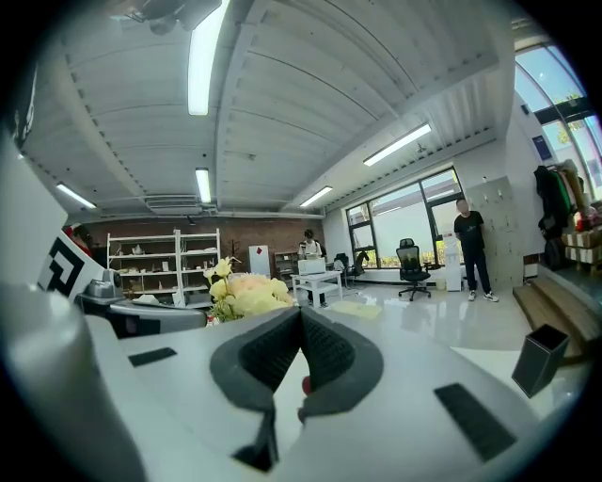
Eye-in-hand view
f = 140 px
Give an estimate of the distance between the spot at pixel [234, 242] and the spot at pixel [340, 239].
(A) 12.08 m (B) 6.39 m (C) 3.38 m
(C)

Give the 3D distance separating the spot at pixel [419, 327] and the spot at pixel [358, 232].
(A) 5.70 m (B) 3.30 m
(B)

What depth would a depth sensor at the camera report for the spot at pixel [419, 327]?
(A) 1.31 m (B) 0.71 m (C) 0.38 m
(A)

